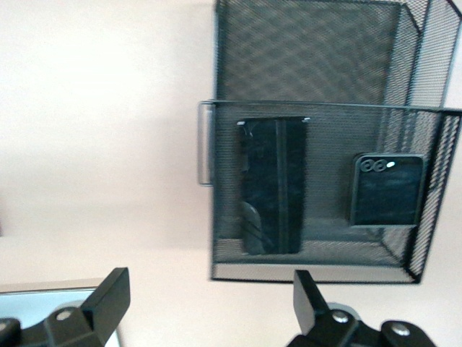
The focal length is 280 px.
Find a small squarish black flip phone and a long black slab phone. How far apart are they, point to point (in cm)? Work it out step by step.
Small squarish black flip phone: at (386, 189), depth ~ 30.8 cm
Long black slab phone: at (271, 184), depth ~ 30.3 cm
Offset in the image plane ~ 12.9 cm
Depth offset = 30.8 - 30.3 = 0.5 cm
Straight-line distance = sqrt(offset in the image plane**2 + depth offset**2) = sqrt(12.9**2 + 0.5**2) = 12.9 cm
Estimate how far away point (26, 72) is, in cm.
40.1
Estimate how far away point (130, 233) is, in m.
0.471
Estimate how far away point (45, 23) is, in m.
0.384
